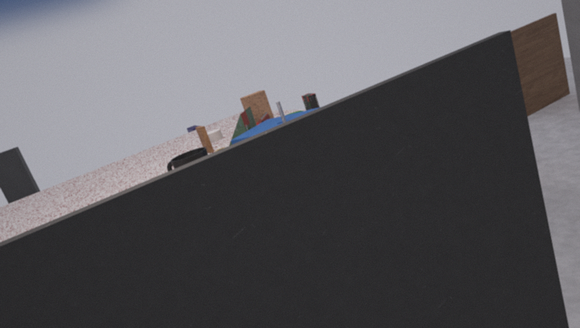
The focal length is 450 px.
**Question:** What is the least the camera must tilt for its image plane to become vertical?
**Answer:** 14 degrees

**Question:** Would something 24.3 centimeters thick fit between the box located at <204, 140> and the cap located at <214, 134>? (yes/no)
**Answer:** No

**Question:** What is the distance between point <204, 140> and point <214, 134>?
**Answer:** 16.5 centimeters

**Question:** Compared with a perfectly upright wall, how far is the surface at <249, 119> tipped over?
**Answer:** 0 degrees

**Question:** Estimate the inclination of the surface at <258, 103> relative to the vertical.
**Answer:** 0 degrees

